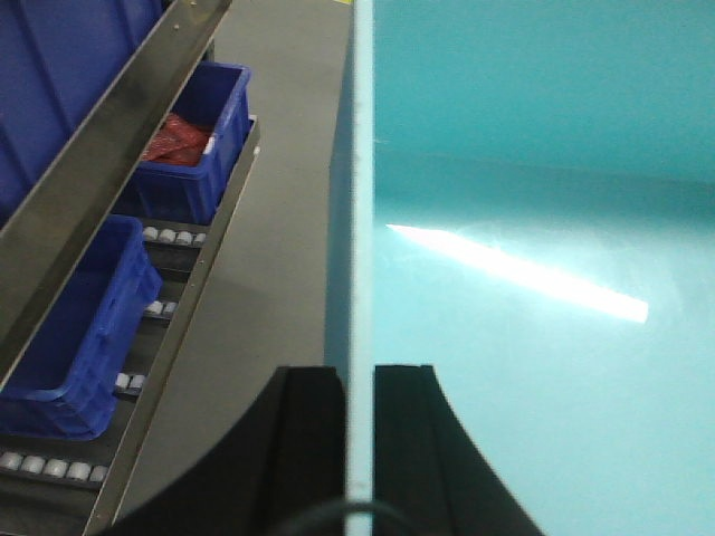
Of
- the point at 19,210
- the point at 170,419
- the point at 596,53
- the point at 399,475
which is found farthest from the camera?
the point at 170,419

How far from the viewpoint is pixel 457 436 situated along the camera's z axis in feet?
0.29

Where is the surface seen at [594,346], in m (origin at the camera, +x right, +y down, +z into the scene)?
(0.100, 0.041, 0.221)

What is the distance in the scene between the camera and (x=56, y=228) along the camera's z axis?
0.50 meters

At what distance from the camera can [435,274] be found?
227 millimetres

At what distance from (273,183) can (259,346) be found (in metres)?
0.55

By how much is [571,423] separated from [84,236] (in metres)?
0.49

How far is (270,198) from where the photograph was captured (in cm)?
165.4

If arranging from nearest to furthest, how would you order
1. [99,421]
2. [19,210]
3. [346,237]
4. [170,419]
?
[346,237]
[19,210]
[99,421]
[170,419]

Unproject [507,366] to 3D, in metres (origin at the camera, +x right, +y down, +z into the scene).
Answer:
(0.064, 0.049, 0.218)

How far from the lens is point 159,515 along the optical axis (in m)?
0.07

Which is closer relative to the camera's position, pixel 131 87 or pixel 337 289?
pixel 337 289

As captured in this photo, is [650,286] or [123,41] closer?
[650,286]

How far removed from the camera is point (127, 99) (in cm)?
60.0

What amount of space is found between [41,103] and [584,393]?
1.509ft

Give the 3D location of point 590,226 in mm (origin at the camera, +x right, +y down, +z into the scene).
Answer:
(105, -7, 236)

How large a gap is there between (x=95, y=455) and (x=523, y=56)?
0.93 metres

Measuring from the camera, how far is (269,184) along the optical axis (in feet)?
5.52

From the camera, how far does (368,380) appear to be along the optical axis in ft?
0.32

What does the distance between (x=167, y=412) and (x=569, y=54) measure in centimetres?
118.6

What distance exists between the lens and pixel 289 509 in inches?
2.99

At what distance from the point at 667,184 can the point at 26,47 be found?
456 millimetres
